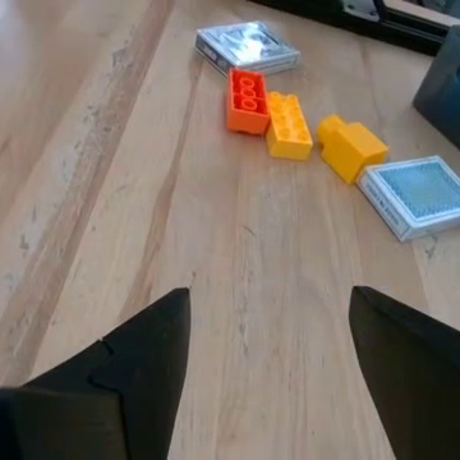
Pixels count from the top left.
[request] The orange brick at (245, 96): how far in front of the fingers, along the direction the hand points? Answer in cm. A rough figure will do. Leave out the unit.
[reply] 27
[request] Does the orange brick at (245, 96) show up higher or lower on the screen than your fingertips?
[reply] higher
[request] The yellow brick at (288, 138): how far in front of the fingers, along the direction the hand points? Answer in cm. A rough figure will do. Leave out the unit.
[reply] 24
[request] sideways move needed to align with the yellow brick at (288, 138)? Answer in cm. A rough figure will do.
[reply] 4 to the right
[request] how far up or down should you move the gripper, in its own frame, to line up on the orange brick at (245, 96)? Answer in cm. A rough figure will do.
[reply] 4 up
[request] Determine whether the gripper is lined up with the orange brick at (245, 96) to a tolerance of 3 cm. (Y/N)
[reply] N
